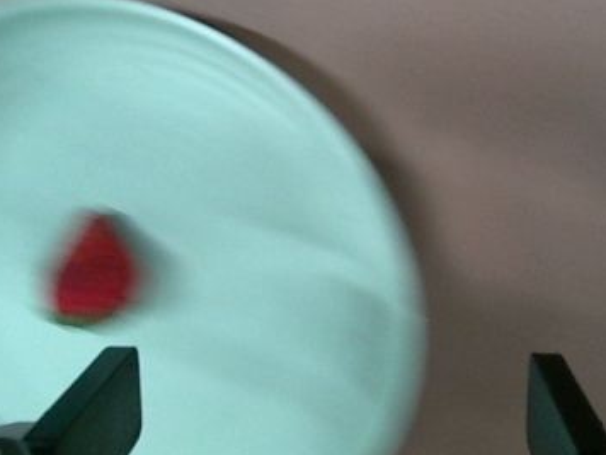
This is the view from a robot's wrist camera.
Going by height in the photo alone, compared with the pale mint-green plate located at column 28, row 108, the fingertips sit lower.
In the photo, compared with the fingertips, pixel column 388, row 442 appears lower.
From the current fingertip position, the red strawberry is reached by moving 8.4 centimetres to the left, 1.1 centimetres up and 5.7 centimetres forward.
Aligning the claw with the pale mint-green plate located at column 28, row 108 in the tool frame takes 10.2 centimetres to the left and 6.8 centimetres up.
